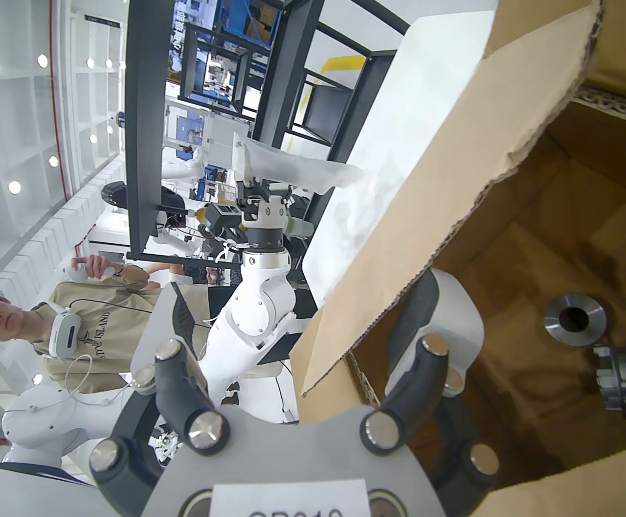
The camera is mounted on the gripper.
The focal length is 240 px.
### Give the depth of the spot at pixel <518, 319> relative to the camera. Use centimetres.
Estimated at 23.0 centimetres.

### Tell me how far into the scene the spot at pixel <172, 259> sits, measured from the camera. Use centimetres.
Its depth is about 74.7 centimetres.

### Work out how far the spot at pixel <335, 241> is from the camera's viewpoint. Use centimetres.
Roughly 58.0 centimetres.

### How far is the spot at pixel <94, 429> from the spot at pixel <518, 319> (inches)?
It comes to 27.2 inches.

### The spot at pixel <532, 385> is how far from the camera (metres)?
Its depth is about 0.213 metres.

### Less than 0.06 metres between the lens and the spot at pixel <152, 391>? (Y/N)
N

